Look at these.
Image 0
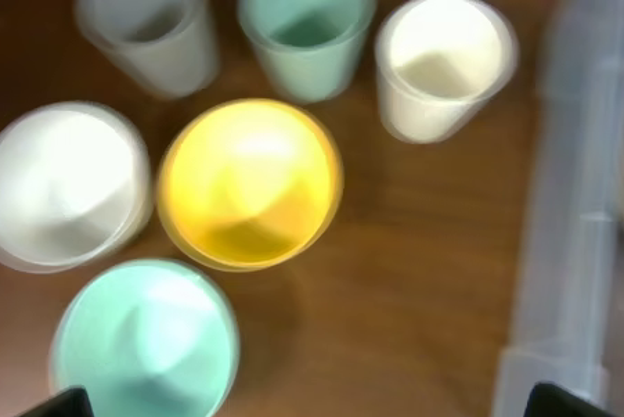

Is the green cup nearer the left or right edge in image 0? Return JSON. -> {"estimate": "left"}
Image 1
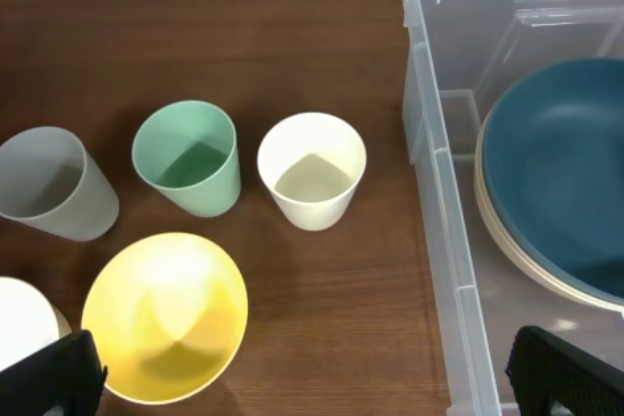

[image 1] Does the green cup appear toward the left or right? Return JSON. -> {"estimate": "left"}
